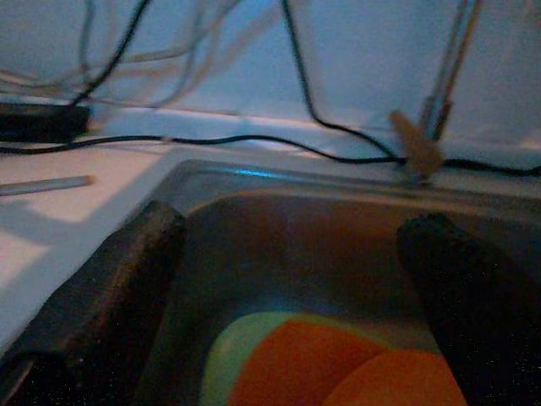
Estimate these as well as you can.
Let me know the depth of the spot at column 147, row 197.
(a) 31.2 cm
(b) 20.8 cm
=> a
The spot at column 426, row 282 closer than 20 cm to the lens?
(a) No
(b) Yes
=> b
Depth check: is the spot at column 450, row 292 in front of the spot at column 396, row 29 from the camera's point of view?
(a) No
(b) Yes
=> b
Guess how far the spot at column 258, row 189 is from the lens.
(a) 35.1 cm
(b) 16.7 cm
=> a
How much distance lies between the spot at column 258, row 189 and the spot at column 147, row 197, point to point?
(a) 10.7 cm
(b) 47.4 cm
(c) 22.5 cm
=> a
